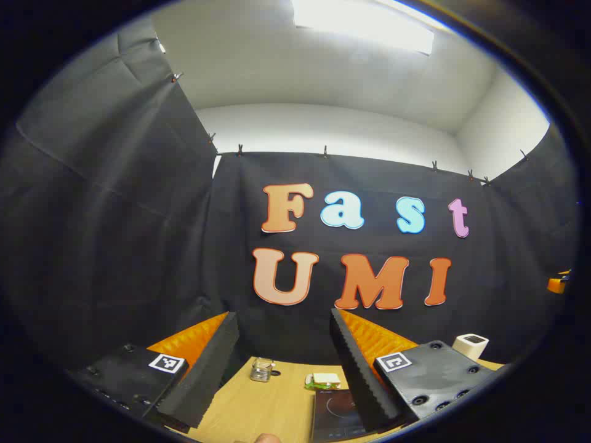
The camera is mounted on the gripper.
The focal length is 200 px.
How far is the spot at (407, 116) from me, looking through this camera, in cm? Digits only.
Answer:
231.4
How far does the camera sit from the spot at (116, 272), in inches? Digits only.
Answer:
13.9
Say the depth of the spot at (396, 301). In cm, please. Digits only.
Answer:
76.0
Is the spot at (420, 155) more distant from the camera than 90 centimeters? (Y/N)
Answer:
Y
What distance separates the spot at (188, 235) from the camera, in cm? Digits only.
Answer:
78.6
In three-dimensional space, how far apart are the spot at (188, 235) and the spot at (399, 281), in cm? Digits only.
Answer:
99.6
